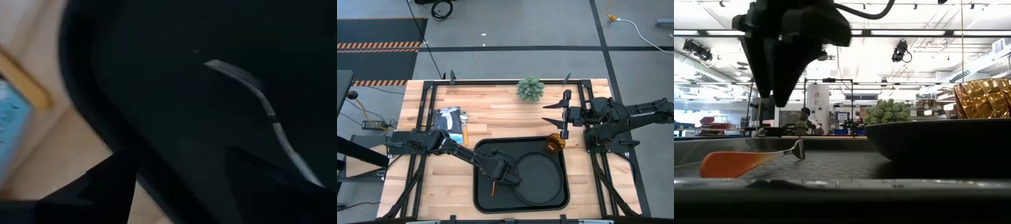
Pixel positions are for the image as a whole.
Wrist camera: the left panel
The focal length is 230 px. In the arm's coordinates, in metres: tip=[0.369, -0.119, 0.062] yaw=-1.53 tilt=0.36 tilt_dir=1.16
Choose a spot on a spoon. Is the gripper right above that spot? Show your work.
Spoon: pixel (11, 72)
Where the gripper would land: (206, 125)
Offset right in the image ≈ -0.191 m
Offset up in the image ≈ 0.041 m
Image right, in the arm's axes = (cos(yaw), sin(yaw)) = (cos(-1.53), sin(-1.53)) = (0.041, -0.999)
Image up, in the arm's axes = (-sin(yaw), cos(yaw)) = (0.999, 0.041)
Move = offset right * image right + offset up * image up = -0.191 * (0.041, -0.999) + 0.041 * (0.999, 0.041) = (0.033, 0.192) m
Goal = tip + move = (0.369, -0.119) + (0.033, 0.192) = (0.402, 0.073) m
Length of the move = sqrt(0.033^2 + 0.192^2) = 0.195 m
Lined up (within 0.02 m)? 0.195 >= 0.02, so no
